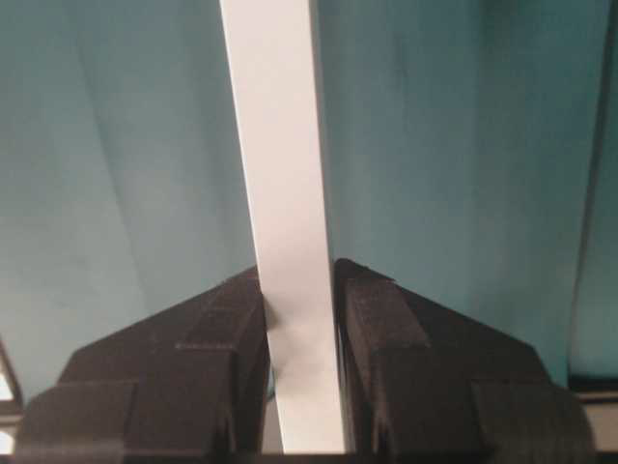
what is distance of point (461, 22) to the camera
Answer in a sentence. The range from the camera to point (461, 22) is 386 mm.
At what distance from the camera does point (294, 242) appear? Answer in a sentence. Relative to the camera, point (294, 242) sits at a depth of 124 mm.
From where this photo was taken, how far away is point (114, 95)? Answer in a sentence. Point (114, 95) appears at a camera distance of 422 mm.
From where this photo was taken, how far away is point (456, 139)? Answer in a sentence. The scene depth at point (456, 139) is 419 mm.
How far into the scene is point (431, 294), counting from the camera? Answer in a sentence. The range from the camera to point (431, 294) is 475 mm.
